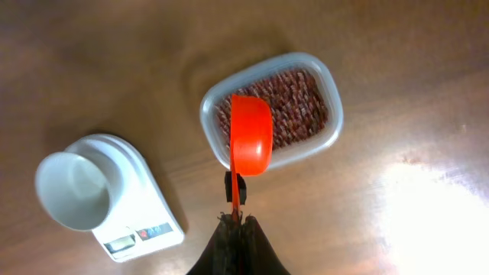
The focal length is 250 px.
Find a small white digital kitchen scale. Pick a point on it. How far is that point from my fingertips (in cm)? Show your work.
Where the fingertips would meet: at (241, 228), depth ≈ 9.5 cm
Small white digital kitchen scale: at (140, 229), depth ≈ 42.0 cm
Ahead = object depth - fingertip depth = 42.0 - 9.5 = 32.5 cm
Right of the fingertips ≈ -17.4 cm
Down from the fingertips ≈ 12.3 cm
Straight-line distance = √(ahead² + right² + down²) = √(32.5² + (-17.4)² + 12.3²) = 38.9 cm
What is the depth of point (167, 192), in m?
0.420
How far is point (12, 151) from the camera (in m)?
0.457
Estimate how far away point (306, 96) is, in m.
0.304
